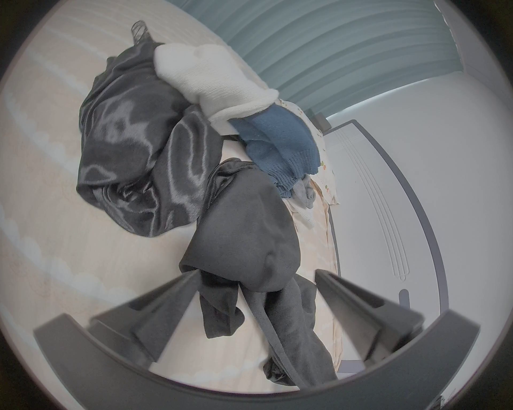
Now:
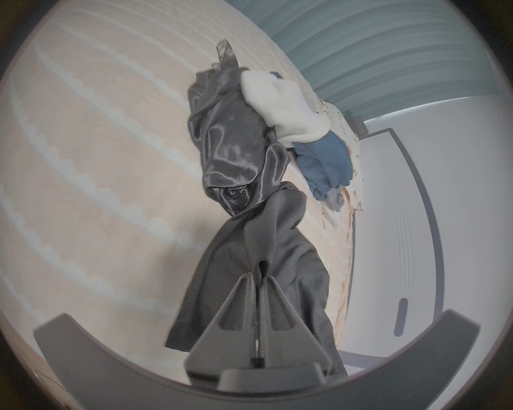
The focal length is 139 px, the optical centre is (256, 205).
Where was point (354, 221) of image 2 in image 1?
[331, 217]
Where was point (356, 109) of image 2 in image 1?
[317, 107]
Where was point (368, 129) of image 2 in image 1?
[331, 124]
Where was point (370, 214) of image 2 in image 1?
[347, 206]
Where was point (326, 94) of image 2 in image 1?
[285, 95]
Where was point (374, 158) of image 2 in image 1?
[341, 151]
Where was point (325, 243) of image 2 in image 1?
[302, 248]
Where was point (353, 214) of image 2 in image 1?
[328, 210]
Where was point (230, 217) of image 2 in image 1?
[126, 232]
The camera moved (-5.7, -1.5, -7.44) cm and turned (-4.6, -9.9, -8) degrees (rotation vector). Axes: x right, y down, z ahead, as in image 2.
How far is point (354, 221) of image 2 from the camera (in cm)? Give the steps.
Match in image 1: (331, 217)
Lens distortion: too large to triangulate
Depth ≈ 65.1 cm
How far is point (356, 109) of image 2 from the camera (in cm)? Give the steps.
Match in image 1: (317, 107)
Lens distortion: too large to triangulate
Depth ≈ 101.2 cm
